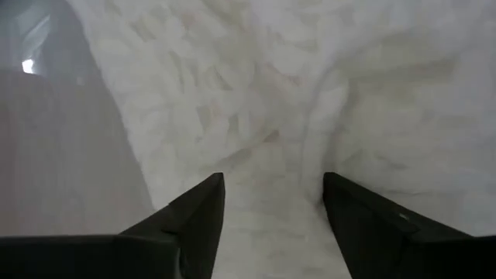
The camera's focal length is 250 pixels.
So is the soft white lacy-textured garment located at (370,113) left of the fingers, or right of them?
Answer:
right
To get the soft white lacy-textured garment located at (370,113) straight ahead of the gripper, up or down in its camera view?
Answer:
up
